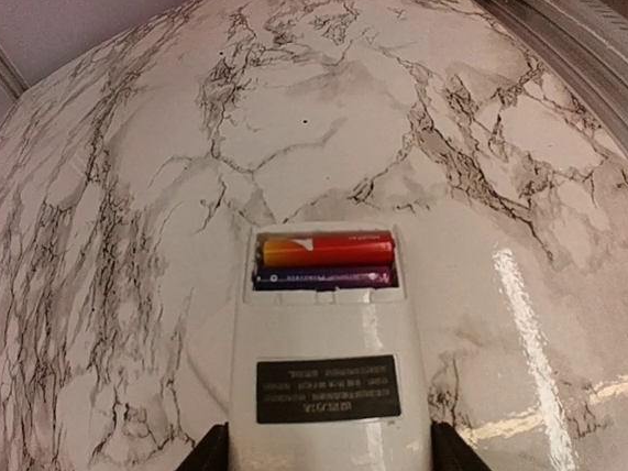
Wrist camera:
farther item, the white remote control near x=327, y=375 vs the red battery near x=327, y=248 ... red battery
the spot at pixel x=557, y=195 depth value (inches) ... 5.0
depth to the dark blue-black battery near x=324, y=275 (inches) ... 4.4
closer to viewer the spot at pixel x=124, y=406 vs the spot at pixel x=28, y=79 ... spot at pixel x=124, y=406
